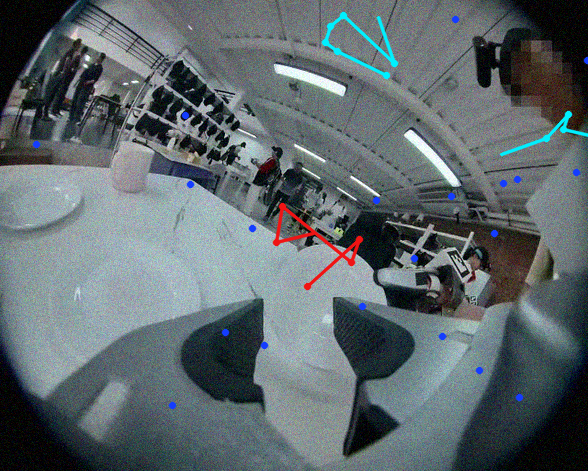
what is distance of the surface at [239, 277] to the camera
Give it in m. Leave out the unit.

0.206

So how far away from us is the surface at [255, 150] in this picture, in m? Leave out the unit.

4.716

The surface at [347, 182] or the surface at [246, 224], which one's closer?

surface at [246, 224]

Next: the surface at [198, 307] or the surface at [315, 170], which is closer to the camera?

surface at [198, 307]

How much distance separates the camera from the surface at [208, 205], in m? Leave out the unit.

0.383

